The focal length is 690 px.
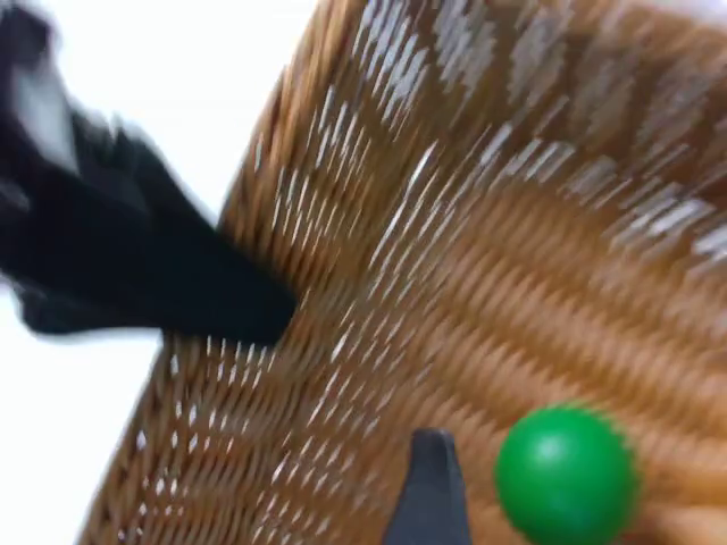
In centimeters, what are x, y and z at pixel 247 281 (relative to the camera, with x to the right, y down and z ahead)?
(-3.4, -0.3, 20.3)

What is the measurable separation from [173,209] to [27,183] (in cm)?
5.4

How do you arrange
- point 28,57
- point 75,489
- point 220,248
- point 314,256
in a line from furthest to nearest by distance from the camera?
point 75,489 > point 314,256 > point 220,248 > point 28,57

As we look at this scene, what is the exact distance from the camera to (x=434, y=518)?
3.46 inches

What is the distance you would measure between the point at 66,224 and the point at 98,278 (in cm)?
3.3

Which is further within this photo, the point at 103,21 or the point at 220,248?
the point at 103,21

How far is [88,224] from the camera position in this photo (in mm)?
138

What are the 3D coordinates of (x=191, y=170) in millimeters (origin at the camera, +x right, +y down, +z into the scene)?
(-93, -66, 378)

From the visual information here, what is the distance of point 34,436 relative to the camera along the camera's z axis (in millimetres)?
378

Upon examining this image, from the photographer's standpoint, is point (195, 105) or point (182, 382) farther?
point (195, 105)

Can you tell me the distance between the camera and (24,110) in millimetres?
143

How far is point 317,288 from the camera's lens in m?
0.250

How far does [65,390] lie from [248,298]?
0.221 metres

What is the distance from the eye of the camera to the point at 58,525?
36.2cm

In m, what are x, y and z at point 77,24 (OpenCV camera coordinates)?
(-0.174, -0.164, 0.427)

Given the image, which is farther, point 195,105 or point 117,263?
point 195,105

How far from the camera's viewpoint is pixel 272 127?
20.4cm

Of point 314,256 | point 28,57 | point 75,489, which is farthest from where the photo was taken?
point 75,489

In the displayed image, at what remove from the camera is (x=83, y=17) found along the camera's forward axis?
1.401ft

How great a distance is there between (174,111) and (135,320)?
24.3 centimetres

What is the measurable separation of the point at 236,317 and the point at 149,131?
9.06 inches

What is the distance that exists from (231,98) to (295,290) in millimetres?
185

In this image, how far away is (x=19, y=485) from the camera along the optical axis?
37.4cm
